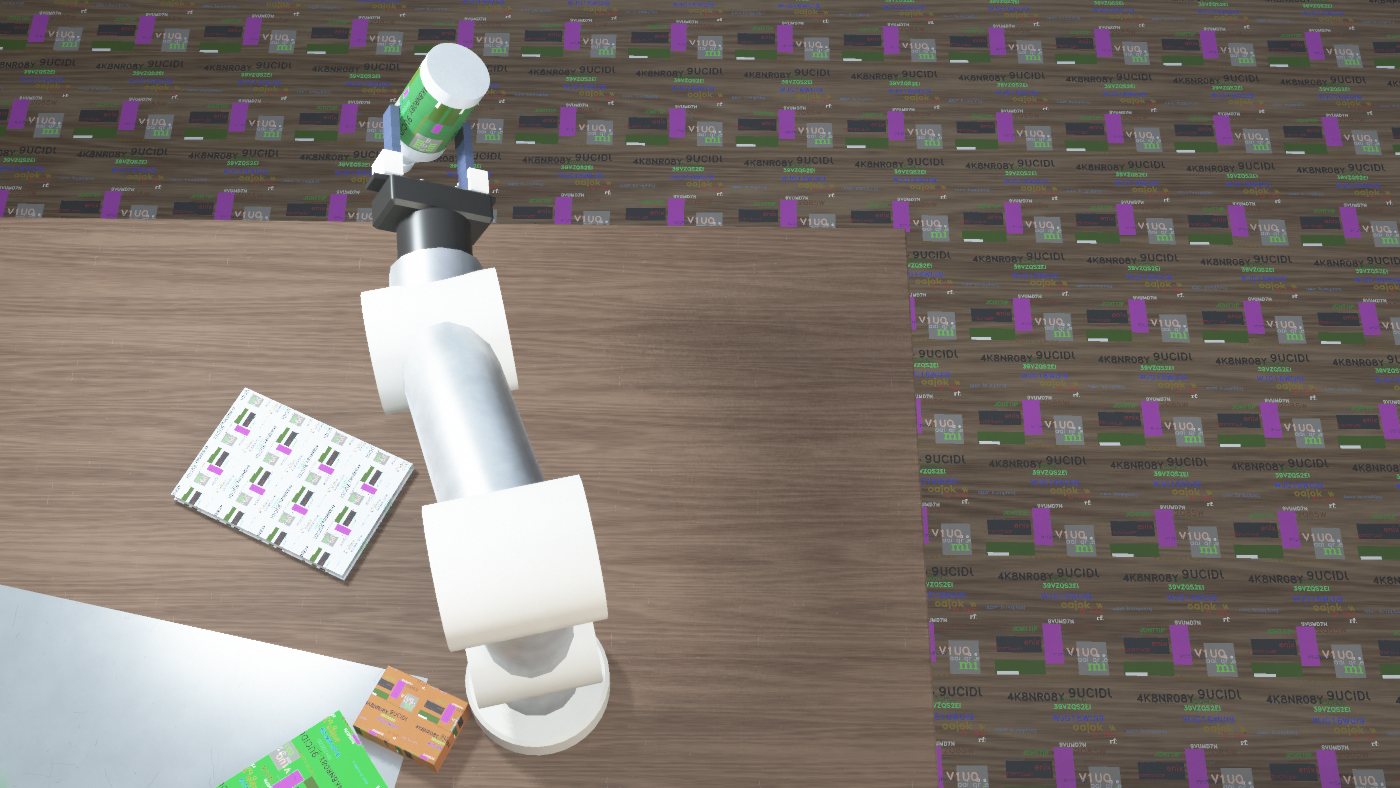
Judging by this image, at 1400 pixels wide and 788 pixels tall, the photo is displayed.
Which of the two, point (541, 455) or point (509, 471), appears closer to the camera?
point (509, 471)

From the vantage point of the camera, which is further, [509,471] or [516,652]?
[516,652]

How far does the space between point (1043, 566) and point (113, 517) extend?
1550 mm

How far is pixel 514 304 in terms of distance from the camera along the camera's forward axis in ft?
6.62

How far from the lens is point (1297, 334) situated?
3.10 metres

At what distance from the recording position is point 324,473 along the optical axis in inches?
74.74

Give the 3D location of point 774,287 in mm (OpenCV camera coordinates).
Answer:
(85, -121, 2033)

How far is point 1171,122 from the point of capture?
10.889 feet

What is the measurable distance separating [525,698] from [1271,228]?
2.02 m

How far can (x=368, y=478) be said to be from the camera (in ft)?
6.22

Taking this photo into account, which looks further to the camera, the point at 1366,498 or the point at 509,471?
the point at 1366,498

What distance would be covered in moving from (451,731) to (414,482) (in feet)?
0.95

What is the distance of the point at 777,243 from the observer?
206.2 centimetres

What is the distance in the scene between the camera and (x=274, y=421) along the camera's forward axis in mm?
1927

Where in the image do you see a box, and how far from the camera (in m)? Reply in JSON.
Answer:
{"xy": [412, 718], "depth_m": 1.757}

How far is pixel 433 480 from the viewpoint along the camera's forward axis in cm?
140.2

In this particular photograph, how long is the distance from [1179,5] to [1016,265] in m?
0.70

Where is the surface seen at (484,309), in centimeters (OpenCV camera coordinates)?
(-18.3, -7.2, 152.3)
